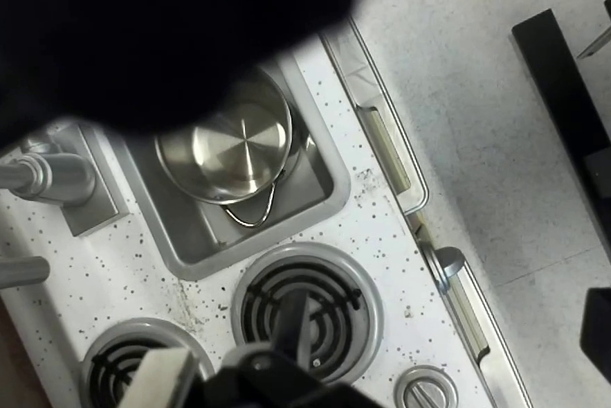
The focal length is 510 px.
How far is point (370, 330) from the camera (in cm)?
42.4
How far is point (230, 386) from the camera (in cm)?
10.7
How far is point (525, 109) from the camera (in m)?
0.964
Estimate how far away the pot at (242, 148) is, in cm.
47.4
